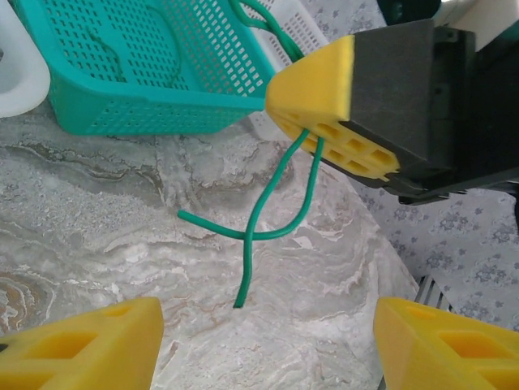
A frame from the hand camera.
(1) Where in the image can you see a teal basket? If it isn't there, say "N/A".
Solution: [138, 122]
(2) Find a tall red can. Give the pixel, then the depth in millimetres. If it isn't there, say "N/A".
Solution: N/A
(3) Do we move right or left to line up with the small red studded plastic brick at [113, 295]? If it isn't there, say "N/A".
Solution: N/A
